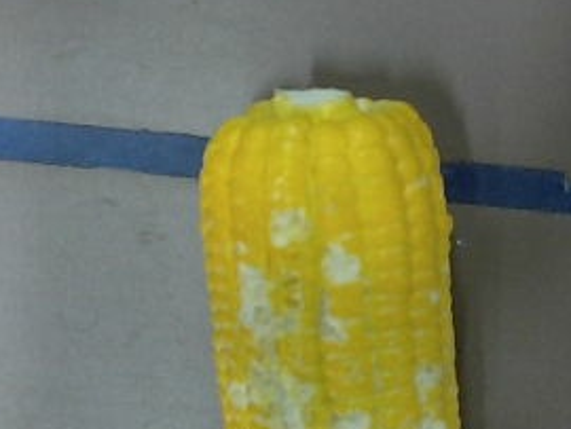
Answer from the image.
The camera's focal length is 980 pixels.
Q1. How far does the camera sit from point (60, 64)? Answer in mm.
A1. 226

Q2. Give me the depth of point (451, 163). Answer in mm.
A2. 221

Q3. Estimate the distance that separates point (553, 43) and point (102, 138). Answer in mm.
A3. 104

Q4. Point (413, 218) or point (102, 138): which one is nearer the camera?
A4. point (413, 218)

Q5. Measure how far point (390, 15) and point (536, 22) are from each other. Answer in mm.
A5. 32

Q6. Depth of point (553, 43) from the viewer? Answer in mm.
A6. 213

